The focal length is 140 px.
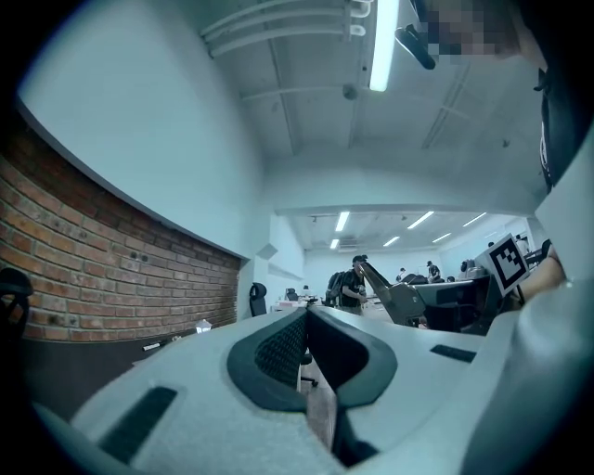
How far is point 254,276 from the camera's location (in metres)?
1.543

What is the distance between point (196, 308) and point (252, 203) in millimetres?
1306

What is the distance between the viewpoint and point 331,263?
543.1cm

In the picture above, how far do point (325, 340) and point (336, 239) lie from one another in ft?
17.119

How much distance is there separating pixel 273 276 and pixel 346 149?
277.9 centimetres

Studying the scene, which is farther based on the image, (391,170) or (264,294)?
(391,170)

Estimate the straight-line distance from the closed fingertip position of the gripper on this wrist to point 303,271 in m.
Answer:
5.473

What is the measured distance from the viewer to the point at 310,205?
1.872 metres

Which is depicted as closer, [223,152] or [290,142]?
[223,152]

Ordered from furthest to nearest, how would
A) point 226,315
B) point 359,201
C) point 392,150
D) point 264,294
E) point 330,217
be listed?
point 330,217 → point 392,150 → point 359,201 → point 264,294 → point 226,315

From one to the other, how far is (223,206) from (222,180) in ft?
0.762

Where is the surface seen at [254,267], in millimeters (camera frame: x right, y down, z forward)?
(-544, 349, 1571)

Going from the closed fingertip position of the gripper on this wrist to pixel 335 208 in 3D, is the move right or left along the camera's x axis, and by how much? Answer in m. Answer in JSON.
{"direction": "right", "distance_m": 0.470}

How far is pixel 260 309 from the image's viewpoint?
1325 millimetres

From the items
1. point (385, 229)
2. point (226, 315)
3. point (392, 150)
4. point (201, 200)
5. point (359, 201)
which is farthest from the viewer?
point (385, 229)

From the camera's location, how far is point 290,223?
3924 millimetres

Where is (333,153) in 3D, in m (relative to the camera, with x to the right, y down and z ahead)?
(0.536, -1.407, 2.099)

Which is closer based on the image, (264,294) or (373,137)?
(264,294)

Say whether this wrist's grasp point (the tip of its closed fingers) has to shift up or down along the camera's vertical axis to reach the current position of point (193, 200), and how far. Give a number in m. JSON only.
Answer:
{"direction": "up", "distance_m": 0.300}

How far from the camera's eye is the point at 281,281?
3.454 meters

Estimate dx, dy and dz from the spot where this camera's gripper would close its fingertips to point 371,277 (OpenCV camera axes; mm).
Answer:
(110, 14, 107)

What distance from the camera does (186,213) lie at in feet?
2.378

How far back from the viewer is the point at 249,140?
4.989 feet

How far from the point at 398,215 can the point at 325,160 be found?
9.712 ft

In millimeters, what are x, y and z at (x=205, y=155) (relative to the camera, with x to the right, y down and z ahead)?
(-725, -626, 850)

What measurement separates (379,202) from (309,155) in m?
1.349

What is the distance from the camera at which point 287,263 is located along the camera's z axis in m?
3.416
